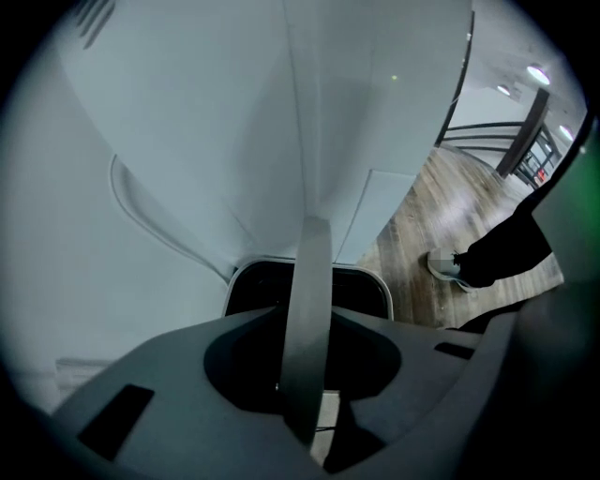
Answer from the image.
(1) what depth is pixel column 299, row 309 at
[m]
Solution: I'd say 0.079 m.
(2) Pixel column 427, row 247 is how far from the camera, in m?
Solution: About 0.456 m.
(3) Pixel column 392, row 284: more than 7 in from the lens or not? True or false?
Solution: True.
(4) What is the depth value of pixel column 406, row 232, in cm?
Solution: I'd estimate 49.8 cm.
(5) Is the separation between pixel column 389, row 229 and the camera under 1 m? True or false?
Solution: True.
